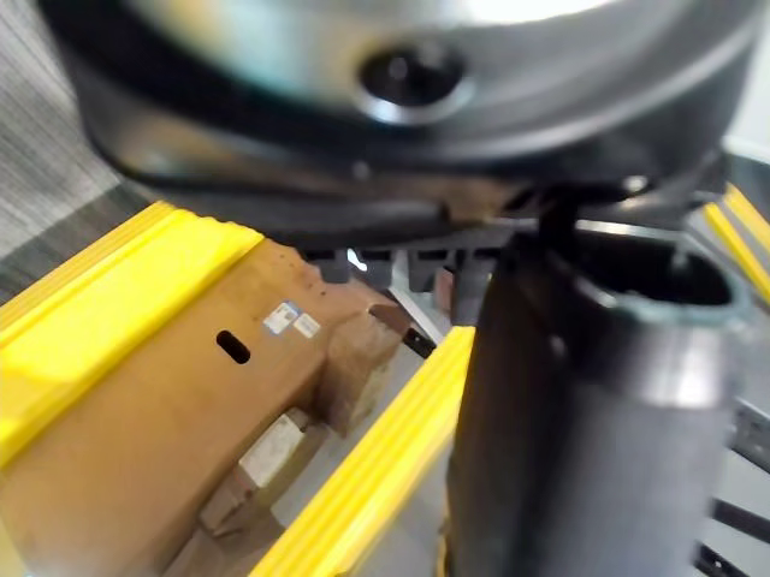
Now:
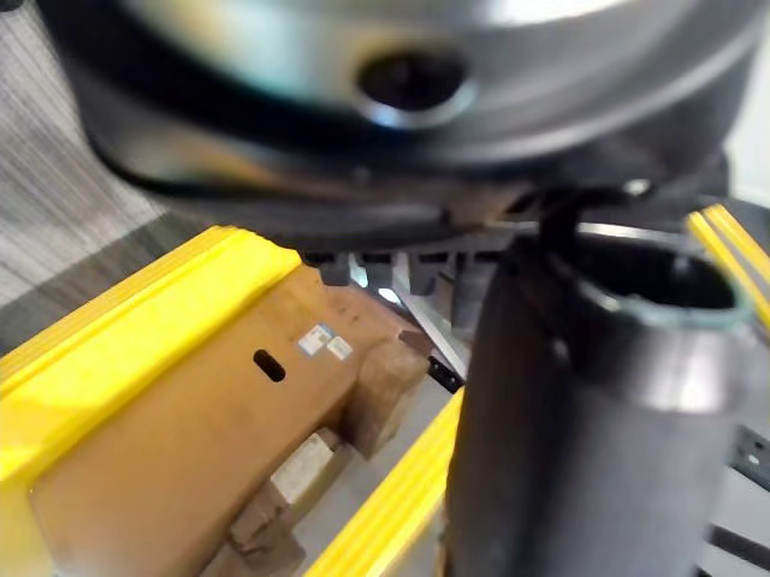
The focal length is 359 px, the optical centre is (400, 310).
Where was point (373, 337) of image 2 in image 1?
[341, 312]
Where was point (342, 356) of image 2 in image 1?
[309, 334]
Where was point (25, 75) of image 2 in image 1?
out of view
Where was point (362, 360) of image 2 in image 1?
[330, 337]
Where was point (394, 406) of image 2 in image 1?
[365, 383]
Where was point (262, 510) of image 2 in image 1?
[232, 494]
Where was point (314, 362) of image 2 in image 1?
[280, 341]
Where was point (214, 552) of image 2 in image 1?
[185, 539]
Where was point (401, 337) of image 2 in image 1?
[371, 311]
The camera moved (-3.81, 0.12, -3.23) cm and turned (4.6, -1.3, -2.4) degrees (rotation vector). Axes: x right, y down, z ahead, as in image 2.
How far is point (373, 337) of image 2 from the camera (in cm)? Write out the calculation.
In image 1: (341, 312)
Lens distortion: small
Without the rotation = (341, 312) rotated by (-4.6, 1.3, 2.4) degrees = (349, 339)
Parallax in x = 349 − 373 = -24 px
Pixels from centre = 349 − 400 = -51 px
Depth = (focal length × move right − pixels from centre × move ahead) ÷ parallax = (359 × (-3.81) − (-51) × (-3.23)) ÷ (-24) = (-1367.79 − 164.73) ÷ (-24) = -1532.52 ÷ (-24) = 63.9 cm
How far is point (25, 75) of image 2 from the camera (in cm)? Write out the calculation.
In image 1: out of view, so can't triangulate
Estimated depth ≈ 50.2 cm
